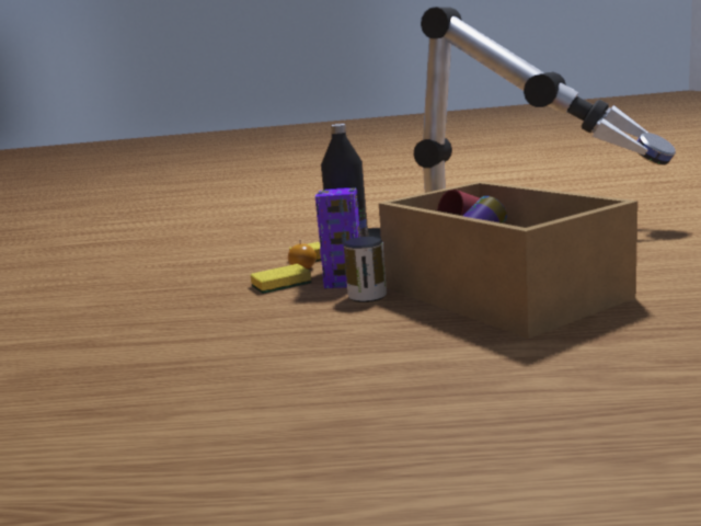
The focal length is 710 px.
the can at (656,149) camera distance ... 1.57 meters
depth to the sponge at (280,278) ... 1.45 meters
distance from camera to pixel (265,480) ... 0.78 meters
the box at (335,231) depth (from camera) ... 1.40 meters
